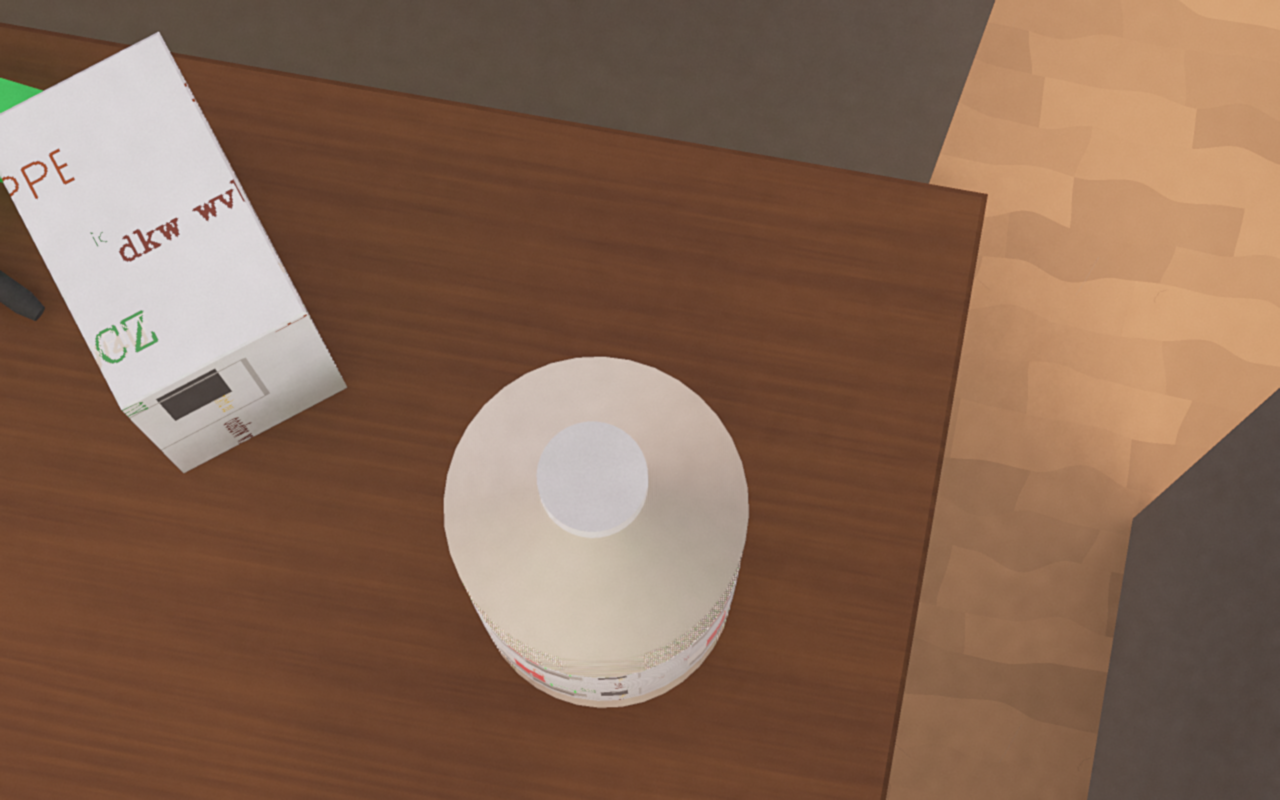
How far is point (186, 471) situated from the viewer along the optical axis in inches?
55.59

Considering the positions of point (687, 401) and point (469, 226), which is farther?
point (469, 226)

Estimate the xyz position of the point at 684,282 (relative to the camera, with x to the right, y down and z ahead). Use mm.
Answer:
(15, -41, 1422)

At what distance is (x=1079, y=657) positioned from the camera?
232.6cm

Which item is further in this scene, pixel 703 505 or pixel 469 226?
pixel 469 226

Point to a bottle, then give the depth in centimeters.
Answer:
[598, 528], 109.8 centimeters

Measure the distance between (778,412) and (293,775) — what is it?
20.9cm

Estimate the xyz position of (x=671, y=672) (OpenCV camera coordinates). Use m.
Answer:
(0.010, 0.088, 1.315)

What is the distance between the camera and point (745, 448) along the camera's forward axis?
141.4 cm

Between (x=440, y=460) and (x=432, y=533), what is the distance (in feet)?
0.084

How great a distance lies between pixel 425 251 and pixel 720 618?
0.207 metres

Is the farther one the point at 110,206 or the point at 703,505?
the point at 110,206

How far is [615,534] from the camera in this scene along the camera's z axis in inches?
43.91

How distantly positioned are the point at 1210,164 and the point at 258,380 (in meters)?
1.148

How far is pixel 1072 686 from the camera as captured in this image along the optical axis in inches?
91.47

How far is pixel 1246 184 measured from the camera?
92.98 inches

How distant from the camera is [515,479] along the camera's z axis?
1137mm

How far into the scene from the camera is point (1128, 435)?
234.2 cm
